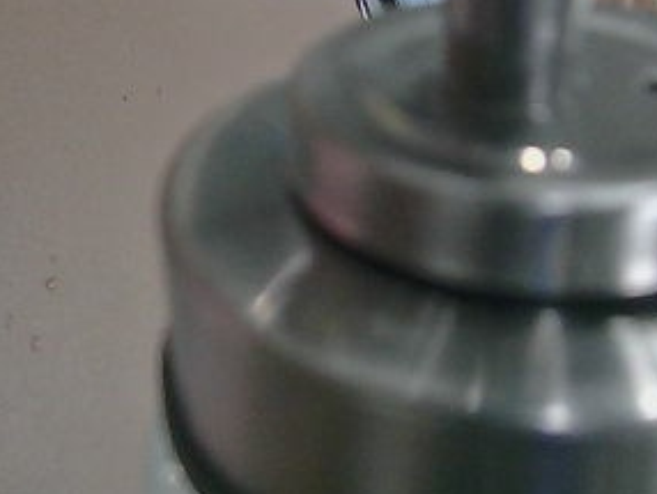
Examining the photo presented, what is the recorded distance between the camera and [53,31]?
0.36 meters

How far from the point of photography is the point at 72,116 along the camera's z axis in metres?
0.36

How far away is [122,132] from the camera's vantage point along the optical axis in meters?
0.38

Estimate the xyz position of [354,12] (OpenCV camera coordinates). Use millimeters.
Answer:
(14, -125, 566)

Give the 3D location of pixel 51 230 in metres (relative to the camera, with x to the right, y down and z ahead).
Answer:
(-0.088, -0.005, 0.343)

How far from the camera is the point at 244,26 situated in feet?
1.54

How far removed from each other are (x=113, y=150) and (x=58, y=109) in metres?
0.03

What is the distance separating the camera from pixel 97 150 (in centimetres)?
37.1

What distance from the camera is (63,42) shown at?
1.209 feet

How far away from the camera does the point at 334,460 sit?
0.737 feet

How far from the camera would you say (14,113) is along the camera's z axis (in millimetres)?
341

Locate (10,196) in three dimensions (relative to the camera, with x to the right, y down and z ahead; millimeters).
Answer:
(-98, -16, 332)

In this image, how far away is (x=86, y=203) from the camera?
0.36 meters
